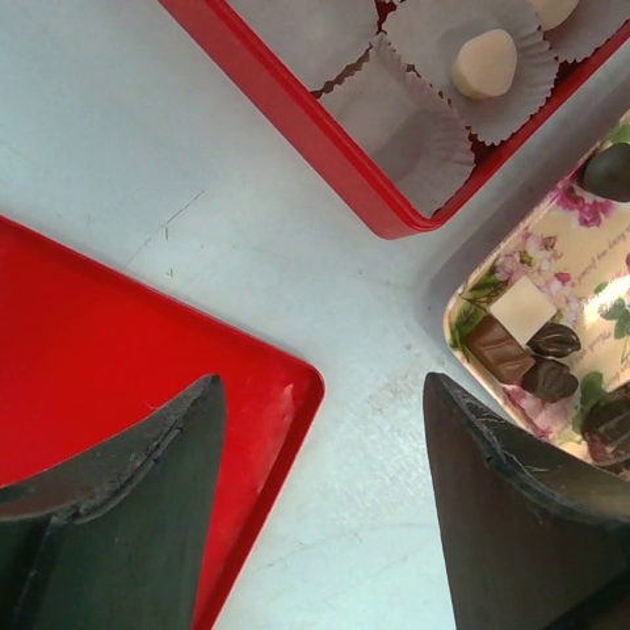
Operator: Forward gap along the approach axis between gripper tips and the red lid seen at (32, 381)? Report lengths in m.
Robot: 0.069
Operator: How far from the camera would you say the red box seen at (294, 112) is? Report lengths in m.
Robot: 0.246
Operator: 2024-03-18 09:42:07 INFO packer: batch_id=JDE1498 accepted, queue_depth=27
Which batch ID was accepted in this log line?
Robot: JDE1498
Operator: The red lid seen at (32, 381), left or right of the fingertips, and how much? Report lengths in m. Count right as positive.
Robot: -0.142
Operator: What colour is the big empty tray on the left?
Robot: The tray on the left is bright red.
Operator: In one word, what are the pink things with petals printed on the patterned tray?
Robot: Flowers
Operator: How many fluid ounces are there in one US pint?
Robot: 16 US fluid ounces
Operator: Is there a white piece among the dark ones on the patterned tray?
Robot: Yes, a white square piece sits beside the darker ones.
